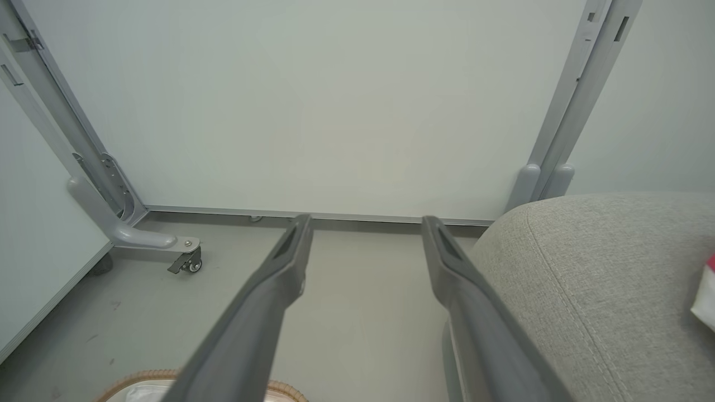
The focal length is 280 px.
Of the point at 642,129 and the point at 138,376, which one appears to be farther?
the point at 642,129

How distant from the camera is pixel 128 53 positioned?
1.604 feet

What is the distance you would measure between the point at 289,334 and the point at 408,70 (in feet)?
1.752

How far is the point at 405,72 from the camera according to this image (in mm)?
471

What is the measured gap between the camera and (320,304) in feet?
1.895

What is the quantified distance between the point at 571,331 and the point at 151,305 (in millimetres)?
733

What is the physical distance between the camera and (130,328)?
21.43 inches

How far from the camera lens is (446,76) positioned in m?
0.468

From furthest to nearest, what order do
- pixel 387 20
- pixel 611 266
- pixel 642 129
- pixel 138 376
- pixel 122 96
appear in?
pixel 122 96 > pixel 642 129 > pixel 387 20 > pixel 138 376 > pixel 611 266

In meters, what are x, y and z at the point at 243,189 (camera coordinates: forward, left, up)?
(0.665, 0.276, 0.025)

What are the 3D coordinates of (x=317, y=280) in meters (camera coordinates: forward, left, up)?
(0.626, 0.090, -0.183)

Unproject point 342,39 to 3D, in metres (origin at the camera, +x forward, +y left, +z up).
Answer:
(0.447, 0.023, 0.265)

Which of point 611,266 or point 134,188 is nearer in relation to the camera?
point 611,266

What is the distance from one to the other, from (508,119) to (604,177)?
0.260 meters

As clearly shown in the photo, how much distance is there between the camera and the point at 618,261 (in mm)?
222

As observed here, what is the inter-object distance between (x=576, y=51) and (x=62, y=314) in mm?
1129

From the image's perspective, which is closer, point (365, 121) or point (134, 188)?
point (365, 121)

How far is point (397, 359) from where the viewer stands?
1.592ft

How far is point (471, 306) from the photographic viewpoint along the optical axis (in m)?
0.068

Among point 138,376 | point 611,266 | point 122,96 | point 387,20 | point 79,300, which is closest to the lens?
point 611,266

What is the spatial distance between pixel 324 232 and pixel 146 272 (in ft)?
1.461

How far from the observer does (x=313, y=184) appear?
635 mm

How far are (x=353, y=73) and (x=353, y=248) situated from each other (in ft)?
1.346
